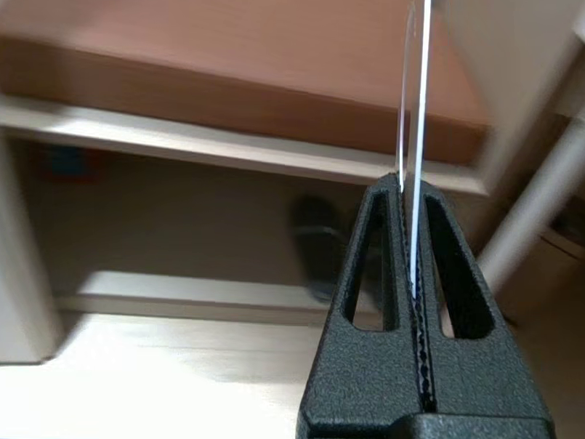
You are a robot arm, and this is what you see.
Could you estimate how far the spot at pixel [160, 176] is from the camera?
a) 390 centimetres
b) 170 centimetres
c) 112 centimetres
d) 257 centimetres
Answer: c) 112 centimetres
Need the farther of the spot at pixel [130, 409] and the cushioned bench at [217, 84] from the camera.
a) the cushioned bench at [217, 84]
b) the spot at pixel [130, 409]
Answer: b) the spot at pixel [130, 409]
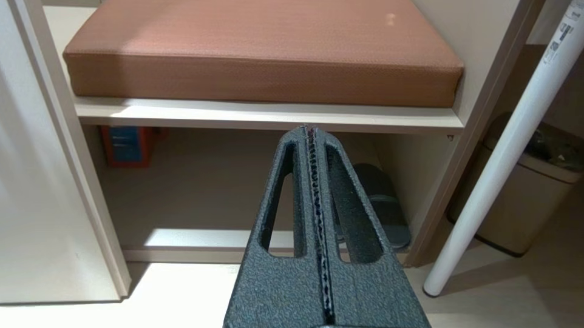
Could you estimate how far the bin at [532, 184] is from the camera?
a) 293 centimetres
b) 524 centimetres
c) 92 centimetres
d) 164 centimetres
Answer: c) 92 centimetres
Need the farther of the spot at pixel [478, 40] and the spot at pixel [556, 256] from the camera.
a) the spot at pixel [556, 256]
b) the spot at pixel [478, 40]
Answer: a) the spot at pixel [556, 256]
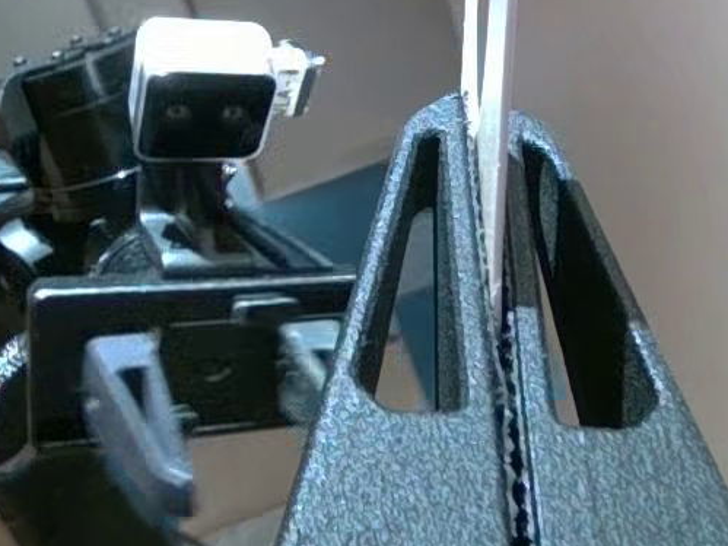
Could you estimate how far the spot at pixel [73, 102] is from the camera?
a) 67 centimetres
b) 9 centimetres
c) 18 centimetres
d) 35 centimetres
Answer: d) 35 centimetres
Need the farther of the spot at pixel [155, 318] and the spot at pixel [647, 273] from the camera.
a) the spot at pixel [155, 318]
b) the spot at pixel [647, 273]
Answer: b) the spot at pixel [647, 273]
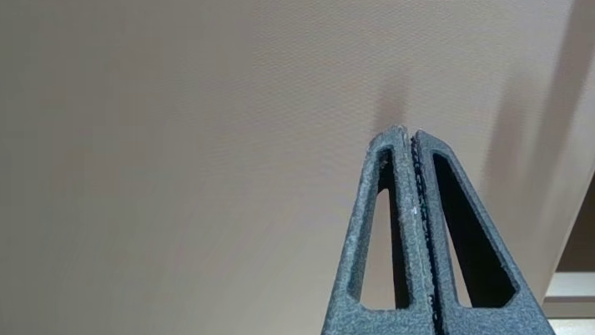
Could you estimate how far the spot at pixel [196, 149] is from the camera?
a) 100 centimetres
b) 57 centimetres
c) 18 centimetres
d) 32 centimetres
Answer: b) 57 centimetres
